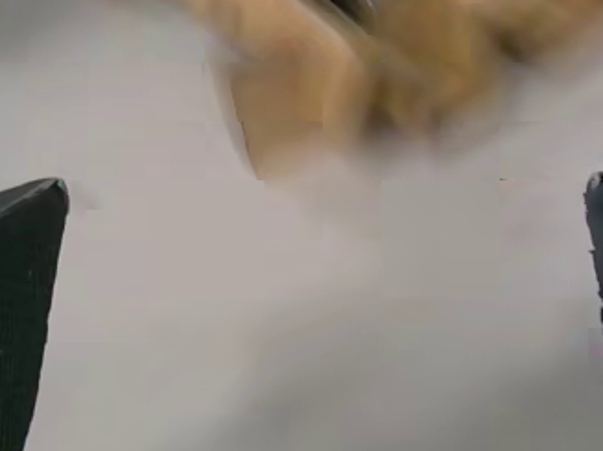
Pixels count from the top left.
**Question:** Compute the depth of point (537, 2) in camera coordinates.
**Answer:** 20.5 centimetres.

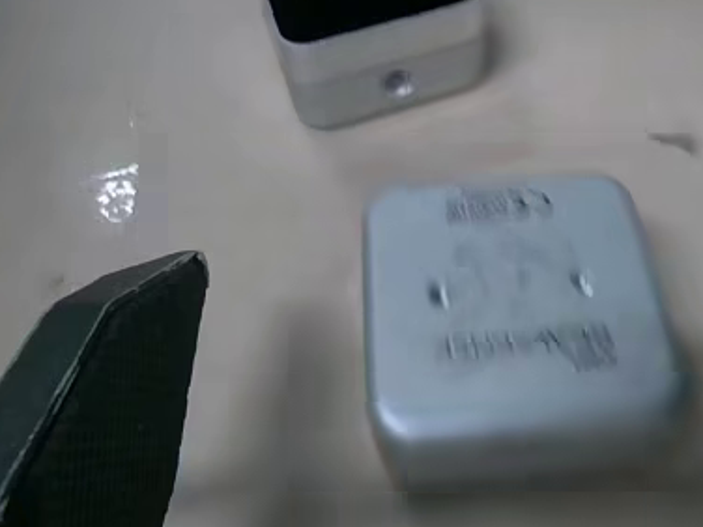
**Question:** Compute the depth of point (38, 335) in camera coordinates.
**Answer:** 7.3 centimetres.

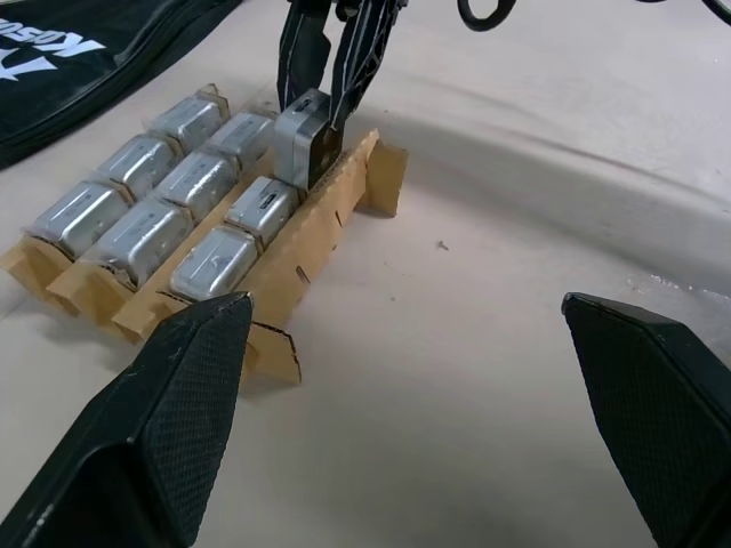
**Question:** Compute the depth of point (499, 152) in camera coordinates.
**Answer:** 33.4 centimetres.

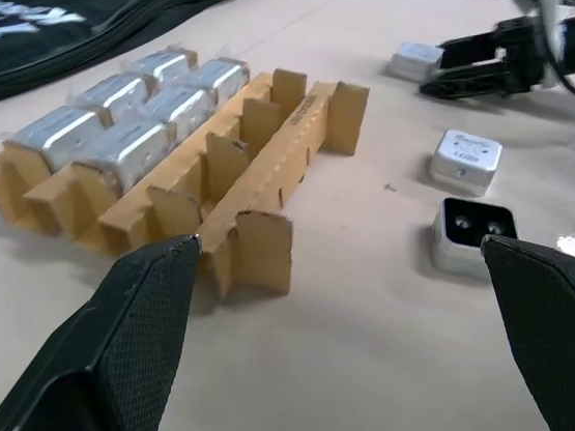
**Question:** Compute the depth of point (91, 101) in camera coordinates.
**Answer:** 24.4 centimetres.

